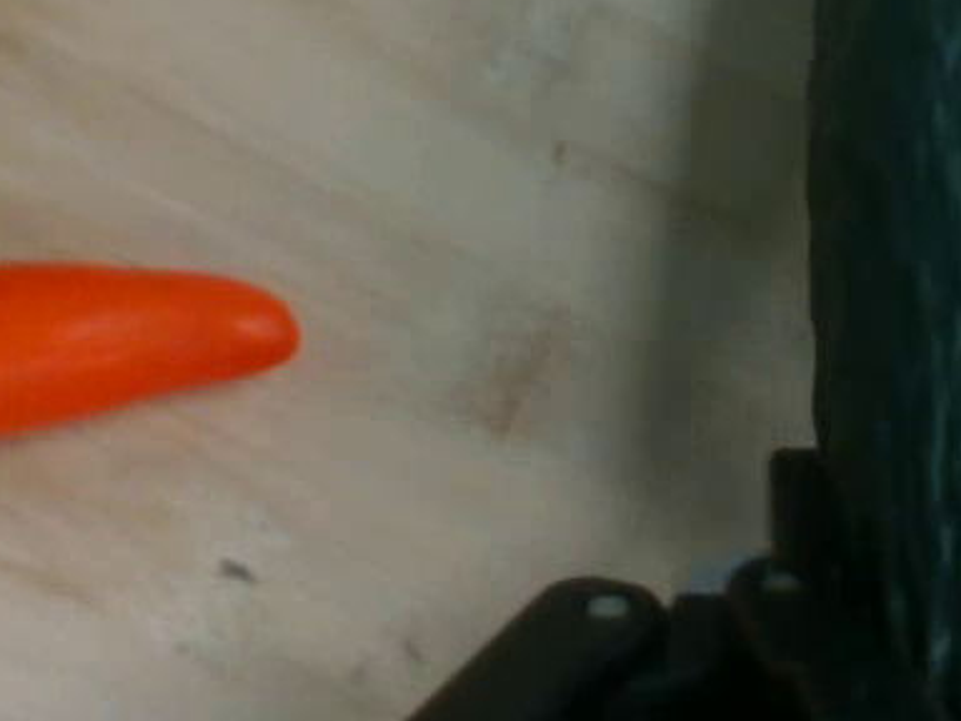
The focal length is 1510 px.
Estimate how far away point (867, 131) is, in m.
0.158
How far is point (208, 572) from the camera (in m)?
0.219
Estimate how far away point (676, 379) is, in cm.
23.3
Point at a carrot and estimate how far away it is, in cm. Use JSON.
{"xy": [66, 349], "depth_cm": 20.7}
